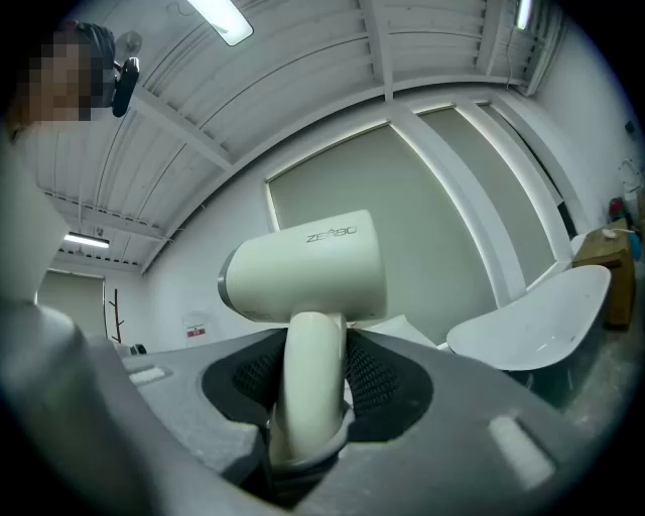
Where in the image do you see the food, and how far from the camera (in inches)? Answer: not in view
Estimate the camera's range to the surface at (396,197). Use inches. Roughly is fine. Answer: 45 inches
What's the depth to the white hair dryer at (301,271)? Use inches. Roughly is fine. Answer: 4 inches
